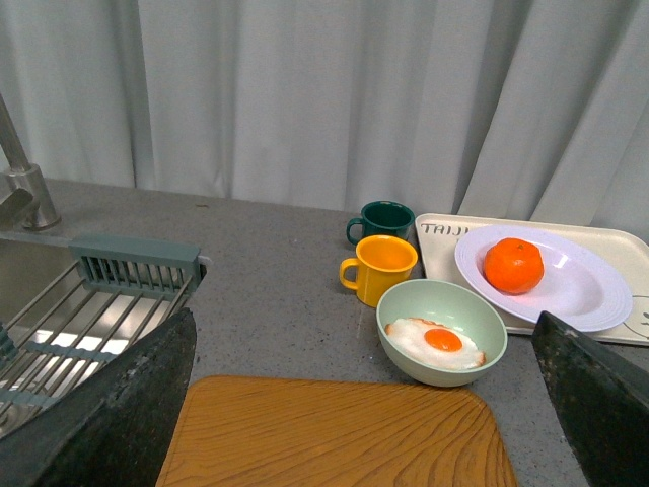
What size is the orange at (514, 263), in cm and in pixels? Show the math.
True span ≈ 7.0 cm
Endpoints: (505, 291), (522, 241)
Span in pixels = √((522 − 505)² + (291 − 241)²) = 53 px
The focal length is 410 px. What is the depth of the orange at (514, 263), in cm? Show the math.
Depth = focal length × true span ÷ span in pixels = 410 × 7.0 ÷ 53 = 54.2 cm
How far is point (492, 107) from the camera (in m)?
0.600
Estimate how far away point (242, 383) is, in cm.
39.6
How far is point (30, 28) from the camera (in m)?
0.612
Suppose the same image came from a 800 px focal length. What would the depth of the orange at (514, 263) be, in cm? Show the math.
Depth = focal length × true span ÷ span in pixels = 800 × 7.0 ÷ 53 = 105.7 cm
